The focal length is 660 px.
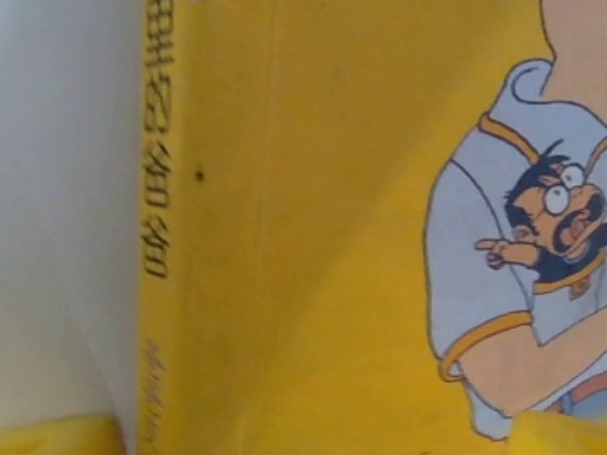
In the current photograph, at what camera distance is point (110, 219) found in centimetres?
7.2

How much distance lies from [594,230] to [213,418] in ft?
0.181

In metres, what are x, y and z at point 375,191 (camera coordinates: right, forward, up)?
(0.008, 0.072, 0.004)

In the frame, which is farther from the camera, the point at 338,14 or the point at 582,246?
the point at 582,246

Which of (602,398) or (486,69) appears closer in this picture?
(486,69)

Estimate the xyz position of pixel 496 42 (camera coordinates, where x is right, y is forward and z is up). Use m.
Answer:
(0.021, 0.072, 0.020)

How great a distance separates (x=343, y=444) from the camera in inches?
3.26

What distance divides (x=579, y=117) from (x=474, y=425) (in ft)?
0.144

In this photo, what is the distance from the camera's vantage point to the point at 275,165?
0.216 feet

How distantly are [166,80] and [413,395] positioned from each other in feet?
0.165

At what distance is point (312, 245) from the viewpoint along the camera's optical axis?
0.071m

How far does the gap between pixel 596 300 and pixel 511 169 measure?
2.8 cm

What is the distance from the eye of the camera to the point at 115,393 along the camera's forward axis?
0.264 ft

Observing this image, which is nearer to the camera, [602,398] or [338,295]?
[338,295]

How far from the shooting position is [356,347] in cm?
7.8

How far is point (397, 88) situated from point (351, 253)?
1.8 centimetres

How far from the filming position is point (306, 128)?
0.066 meters

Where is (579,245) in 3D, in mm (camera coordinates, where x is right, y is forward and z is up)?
(37, 88, -2)

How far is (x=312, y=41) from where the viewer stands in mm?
63

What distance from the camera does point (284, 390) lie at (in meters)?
0.076

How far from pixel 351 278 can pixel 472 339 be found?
22mm
